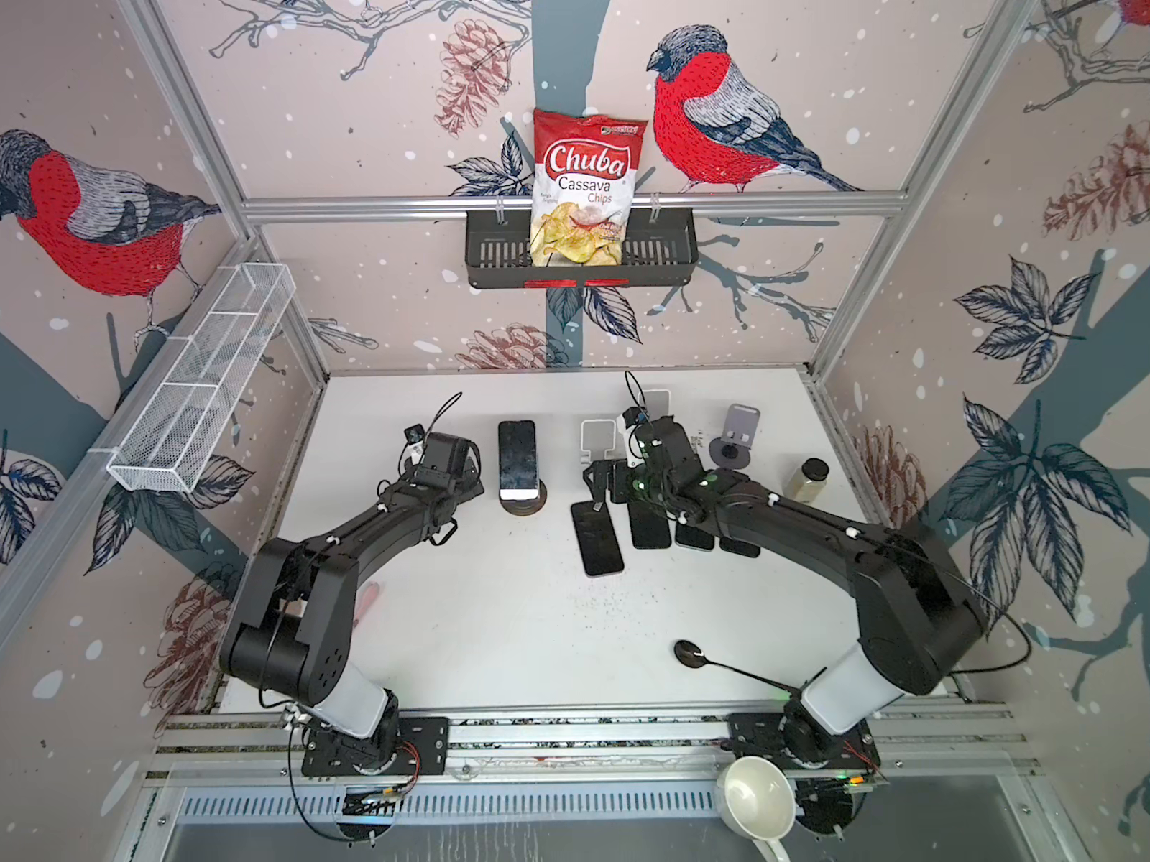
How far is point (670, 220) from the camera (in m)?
0.953
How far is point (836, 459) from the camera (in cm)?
107.4
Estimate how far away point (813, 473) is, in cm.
93.6
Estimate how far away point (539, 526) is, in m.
0.975
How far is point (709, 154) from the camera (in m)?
0.916
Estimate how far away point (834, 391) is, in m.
1.254
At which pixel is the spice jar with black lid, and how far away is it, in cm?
(806, 484), 94.1 cm
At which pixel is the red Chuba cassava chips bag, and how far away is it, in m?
(583, 167), 0.844 m
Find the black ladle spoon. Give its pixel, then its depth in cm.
(688, 654), 81.0 cm
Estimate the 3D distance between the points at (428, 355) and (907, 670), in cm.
105.0
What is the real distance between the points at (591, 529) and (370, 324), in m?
0.670
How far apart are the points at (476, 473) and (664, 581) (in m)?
0.375
